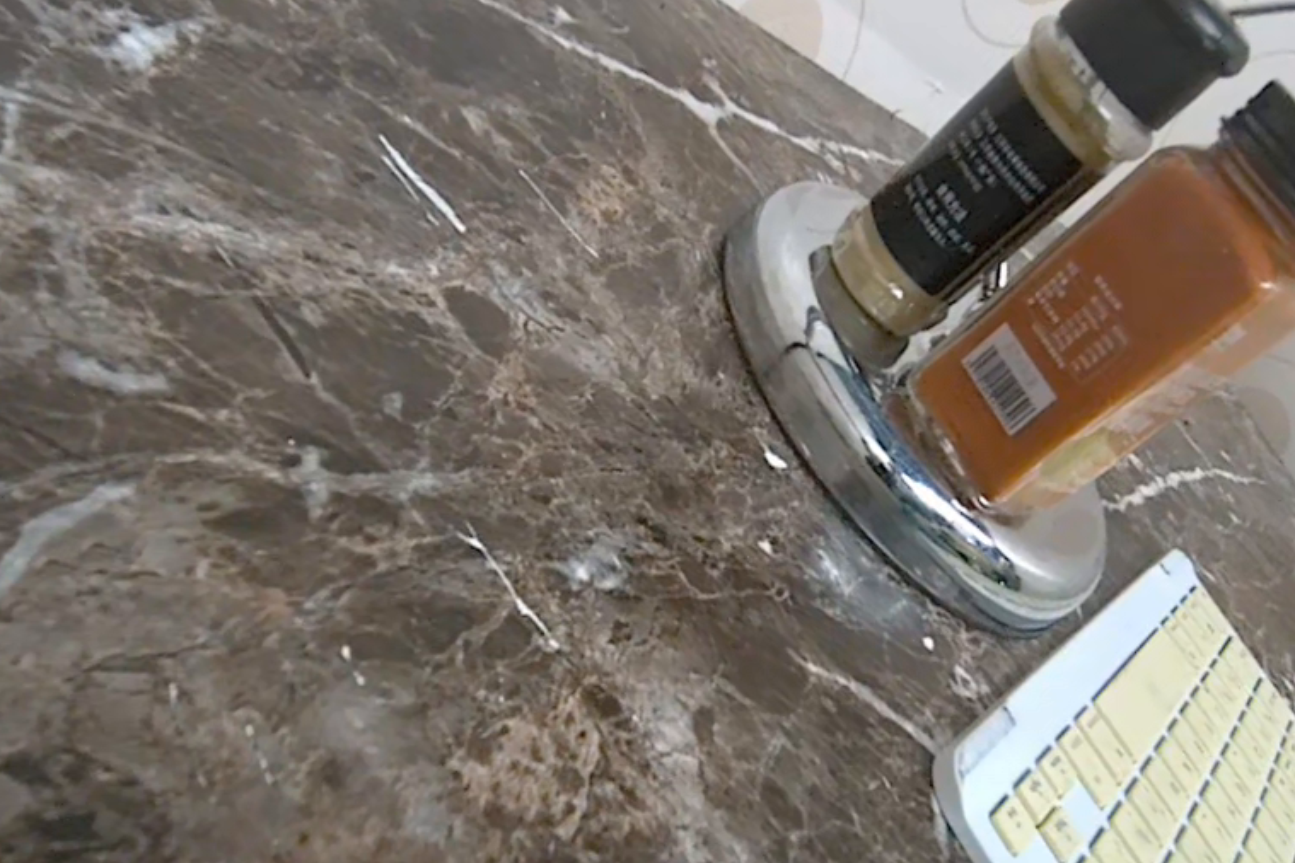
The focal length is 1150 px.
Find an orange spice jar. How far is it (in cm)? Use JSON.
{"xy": [1176, 280], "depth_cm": 25.5}
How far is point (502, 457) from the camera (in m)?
0.215
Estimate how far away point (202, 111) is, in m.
0.213
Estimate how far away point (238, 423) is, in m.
0.178
